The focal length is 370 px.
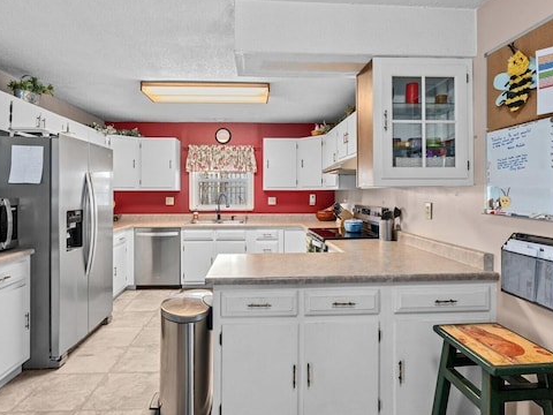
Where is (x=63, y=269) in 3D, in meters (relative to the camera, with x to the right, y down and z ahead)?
(-1.62, 0.47, 2.80)

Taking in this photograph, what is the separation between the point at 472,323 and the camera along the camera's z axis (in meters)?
2.00

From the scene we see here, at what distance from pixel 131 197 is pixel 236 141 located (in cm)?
176

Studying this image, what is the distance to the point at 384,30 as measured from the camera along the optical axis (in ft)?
7.14

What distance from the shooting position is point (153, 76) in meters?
3.35

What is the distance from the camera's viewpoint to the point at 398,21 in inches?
85.8

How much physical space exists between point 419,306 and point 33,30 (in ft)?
9.77

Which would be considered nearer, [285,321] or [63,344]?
[285,321]

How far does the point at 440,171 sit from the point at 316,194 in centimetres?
347

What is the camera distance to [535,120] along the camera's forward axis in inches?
66.6

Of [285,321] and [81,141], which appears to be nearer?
[285,321]

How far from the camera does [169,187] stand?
5.20 meters

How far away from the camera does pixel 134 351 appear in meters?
3.07

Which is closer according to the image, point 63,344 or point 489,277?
point 489,277

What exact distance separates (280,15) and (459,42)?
1.07 m

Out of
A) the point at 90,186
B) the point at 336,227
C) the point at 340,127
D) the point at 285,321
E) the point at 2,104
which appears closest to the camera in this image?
the point at 285,321

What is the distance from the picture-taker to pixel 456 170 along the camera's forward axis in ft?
7.23

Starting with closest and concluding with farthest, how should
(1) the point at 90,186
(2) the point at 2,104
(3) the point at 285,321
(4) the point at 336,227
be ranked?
1. (3) the point at 285,321
2. (2) the point at 2,104
3. (1) the point at 90,186
4. (4) the point at 336,227

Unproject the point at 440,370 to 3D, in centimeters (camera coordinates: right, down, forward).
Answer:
(77, 77, 178)

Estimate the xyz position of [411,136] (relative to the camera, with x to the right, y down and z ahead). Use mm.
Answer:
(820, -431, 2259)

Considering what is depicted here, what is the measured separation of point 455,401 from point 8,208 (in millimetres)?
3049

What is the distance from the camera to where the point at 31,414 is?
2.19 metres

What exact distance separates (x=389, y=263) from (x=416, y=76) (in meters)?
1.13
